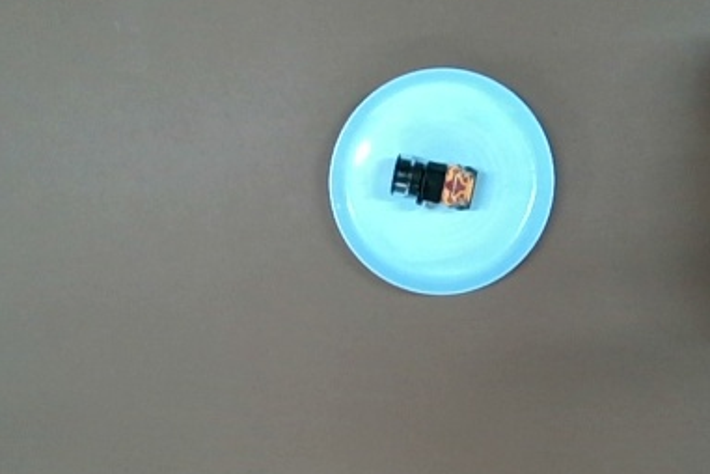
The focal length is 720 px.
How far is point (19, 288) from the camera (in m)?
0.644
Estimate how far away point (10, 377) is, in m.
0.656
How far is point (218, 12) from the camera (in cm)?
60.3
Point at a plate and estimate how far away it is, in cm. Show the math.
Position in the image: (450, 116)
Endpoints: (330, 181), (554, 181)
Size in the image = 554 - 330 = 224 px
Physical size ~ 18.5 cm
Depth = focal length * physical size / size in the image = 720 * 18.5 / 224 = 59.5 cm
